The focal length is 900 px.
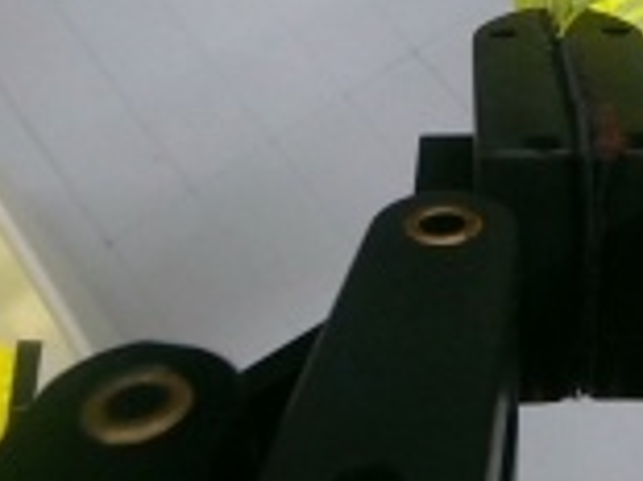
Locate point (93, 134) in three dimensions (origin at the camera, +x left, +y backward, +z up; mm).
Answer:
(73, -316, 36)

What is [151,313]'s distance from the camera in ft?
0.96

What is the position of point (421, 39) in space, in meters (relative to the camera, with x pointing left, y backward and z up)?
(-0.036, -0.322, 0.073)

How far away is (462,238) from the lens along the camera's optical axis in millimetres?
76

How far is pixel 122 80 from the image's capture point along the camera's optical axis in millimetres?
323

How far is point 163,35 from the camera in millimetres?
328

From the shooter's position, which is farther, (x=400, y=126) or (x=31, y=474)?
(x=400, y=126)

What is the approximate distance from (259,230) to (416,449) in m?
0.25

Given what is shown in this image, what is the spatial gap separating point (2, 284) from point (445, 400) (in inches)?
10.07

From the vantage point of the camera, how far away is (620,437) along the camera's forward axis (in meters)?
0.27

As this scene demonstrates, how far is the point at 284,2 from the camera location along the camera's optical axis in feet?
1.08

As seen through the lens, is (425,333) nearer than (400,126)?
Yes

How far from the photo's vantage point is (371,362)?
0.06 metres

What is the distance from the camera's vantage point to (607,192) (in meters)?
0.08

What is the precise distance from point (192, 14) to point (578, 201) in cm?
26.9

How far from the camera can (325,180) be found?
0.999 ft

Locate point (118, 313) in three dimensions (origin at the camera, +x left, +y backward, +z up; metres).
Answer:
(0.059, -0.293, -0.021)

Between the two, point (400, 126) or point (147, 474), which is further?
point (400, 126)

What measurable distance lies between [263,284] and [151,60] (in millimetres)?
92

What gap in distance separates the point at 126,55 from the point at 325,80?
0.226ft

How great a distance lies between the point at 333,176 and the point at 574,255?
0.22 metres
